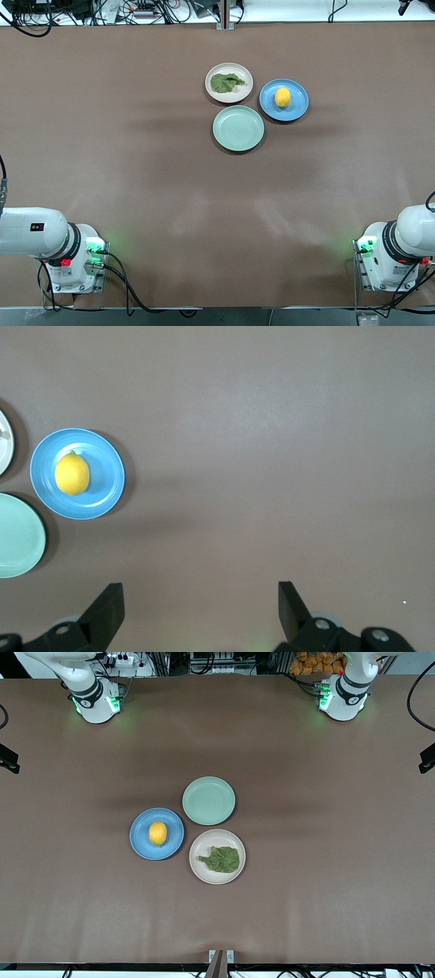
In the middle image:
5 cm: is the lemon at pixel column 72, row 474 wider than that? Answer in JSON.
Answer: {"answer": true}
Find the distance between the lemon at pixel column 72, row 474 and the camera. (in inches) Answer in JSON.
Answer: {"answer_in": 20.8}
